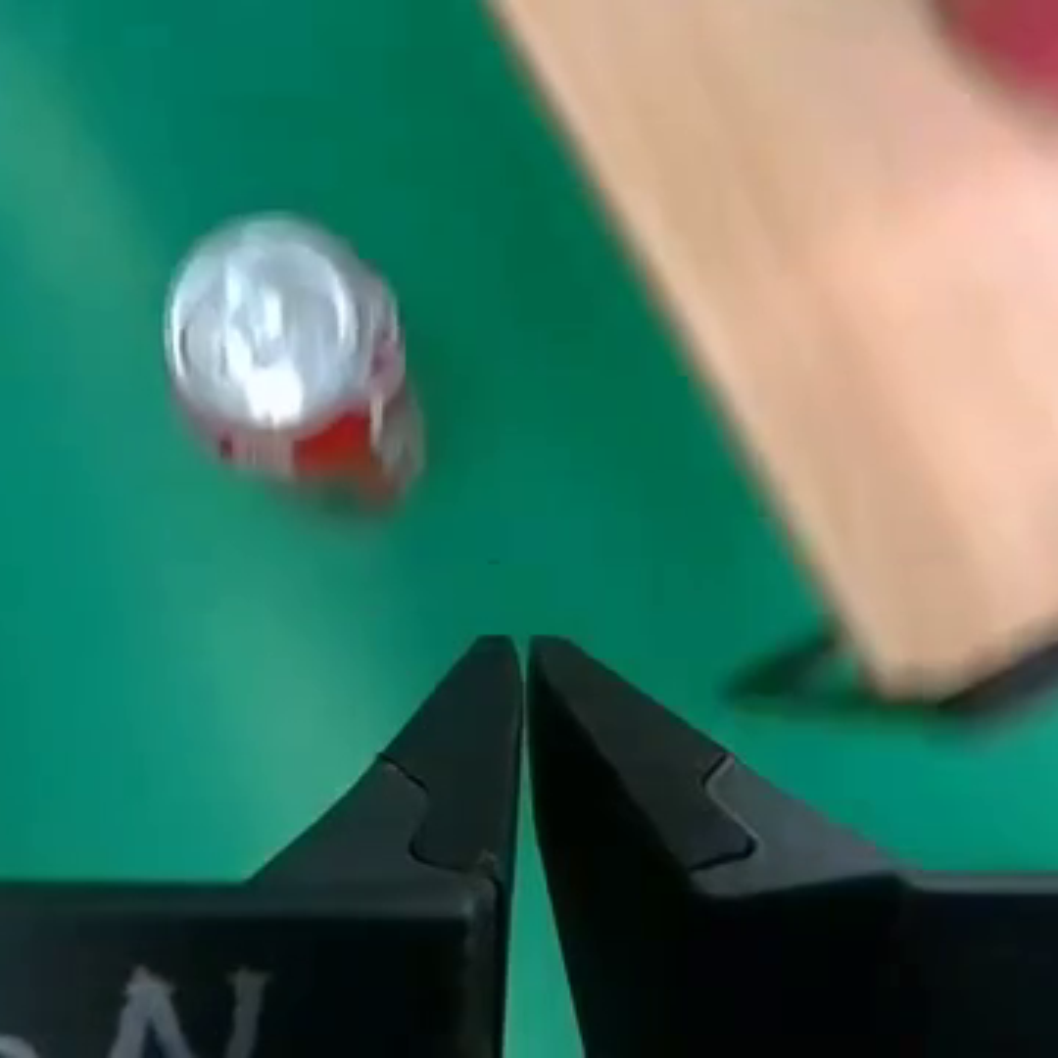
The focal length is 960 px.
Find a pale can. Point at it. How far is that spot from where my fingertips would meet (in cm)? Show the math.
Where the fingertips would meet: pixel (538, 682), depth ≈ 10.9 cm
Pale can: pixel (286, 351), depth ≈ 24.2 cm
Forward = object depth - fingertip depth = 24.2 - 10.9 = 13.3 cm
Right of the fingertips ≈ -5.1 cm
Down from the fingertips ≈ -6.1 cm
Total distance = √(forward² + right² + down²) = √(13.3² + (-5.1)² + (-6.1)²) = 15.5 cm
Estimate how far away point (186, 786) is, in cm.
34.3
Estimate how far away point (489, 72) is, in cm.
38.4
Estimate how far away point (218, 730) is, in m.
0.346
